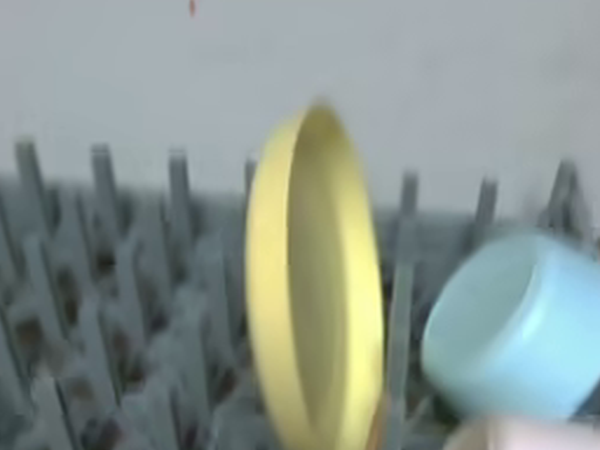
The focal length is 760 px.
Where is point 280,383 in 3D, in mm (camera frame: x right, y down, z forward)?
(-7, 61, 291)

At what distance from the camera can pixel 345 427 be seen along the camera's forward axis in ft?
1.270

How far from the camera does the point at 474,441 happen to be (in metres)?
0.292

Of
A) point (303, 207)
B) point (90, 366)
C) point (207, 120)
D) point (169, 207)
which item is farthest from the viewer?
point (207, 120)

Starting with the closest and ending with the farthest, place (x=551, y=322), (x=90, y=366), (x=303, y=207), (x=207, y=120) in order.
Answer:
1. (x=551, y=322)
2. (x=303, y=207)
3. (x=90, y=366)
4. (x=207, y=120)

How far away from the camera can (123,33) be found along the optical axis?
60.0cm

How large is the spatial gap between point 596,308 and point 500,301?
0.153 ft

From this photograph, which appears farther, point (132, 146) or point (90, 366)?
point (132, 146)

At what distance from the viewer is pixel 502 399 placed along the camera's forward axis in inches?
14.09

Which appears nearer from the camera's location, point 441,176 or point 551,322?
point 551,322

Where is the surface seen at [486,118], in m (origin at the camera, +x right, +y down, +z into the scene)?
(0.143, -0.081, 0.579)

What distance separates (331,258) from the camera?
0.435 m

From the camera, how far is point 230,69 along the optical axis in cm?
59.8

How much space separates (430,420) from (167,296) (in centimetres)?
19.9

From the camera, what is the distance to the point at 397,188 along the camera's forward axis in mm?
623

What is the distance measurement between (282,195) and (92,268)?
280mm

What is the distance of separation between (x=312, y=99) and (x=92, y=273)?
20.9cm

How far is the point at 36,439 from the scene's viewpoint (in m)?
0.417

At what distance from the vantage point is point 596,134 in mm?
568

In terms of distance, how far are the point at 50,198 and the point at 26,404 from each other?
0.199 meters

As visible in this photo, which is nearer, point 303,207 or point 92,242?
point 303,207

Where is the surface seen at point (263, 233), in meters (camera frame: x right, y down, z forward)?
(-0.013, 0.004, 0.294)

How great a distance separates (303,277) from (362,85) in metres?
0.229
